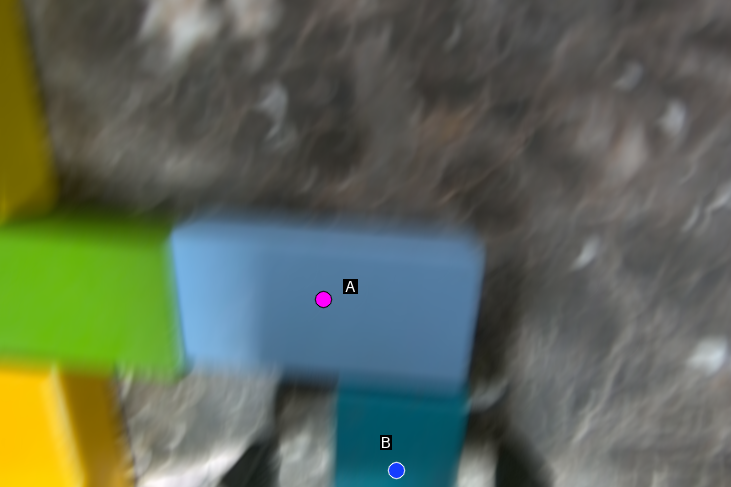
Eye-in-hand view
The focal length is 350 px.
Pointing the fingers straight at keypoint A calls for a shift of 12 millimeters left and 47 millimeters up.
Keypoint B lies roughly 11 millimeters from the fingertips.
